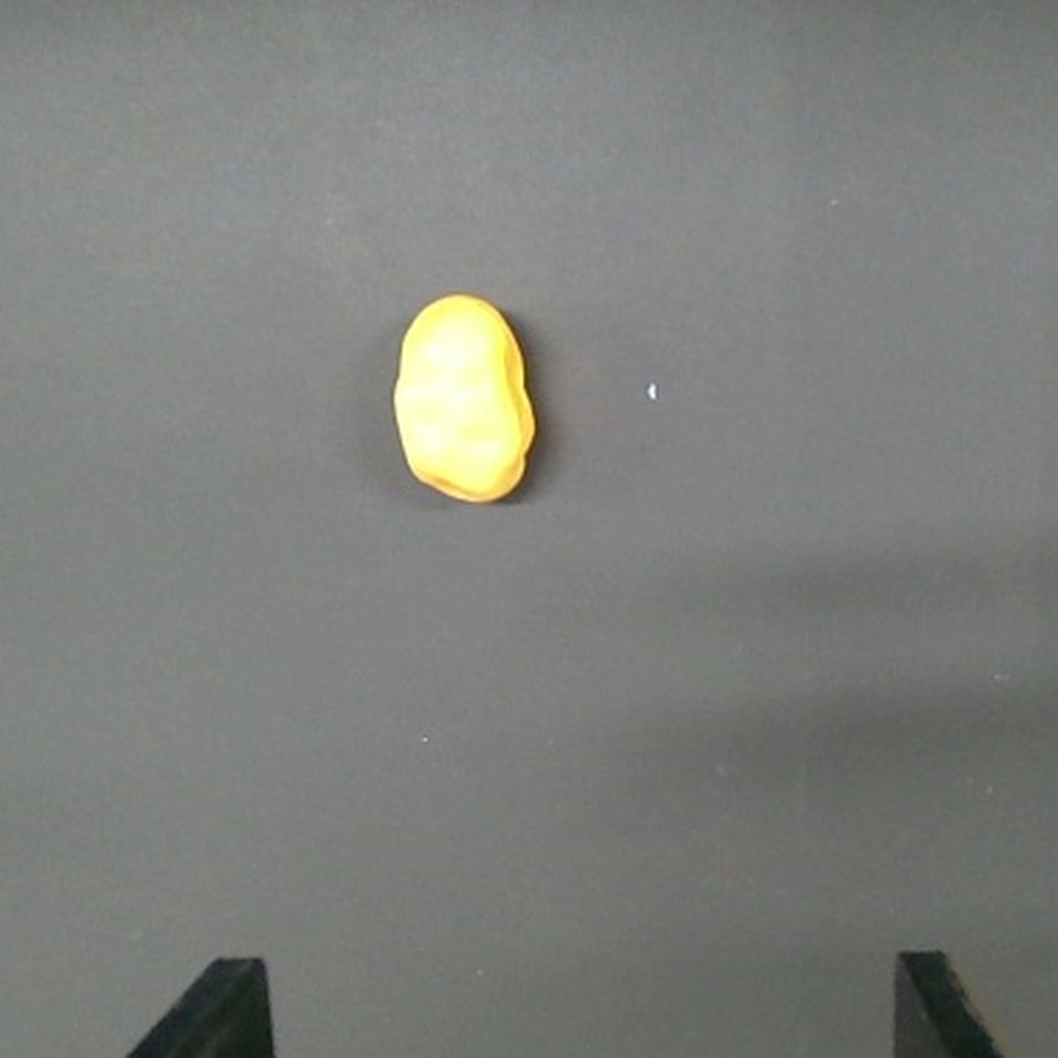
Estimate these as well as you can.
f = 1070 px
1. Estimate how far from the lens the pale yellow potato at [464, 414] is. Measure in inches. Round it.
around 19 in
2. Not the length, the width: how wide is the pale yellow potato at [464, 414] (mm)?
around 59 mm
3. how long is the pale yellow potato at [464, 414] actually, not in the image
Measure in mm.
around 92 mm
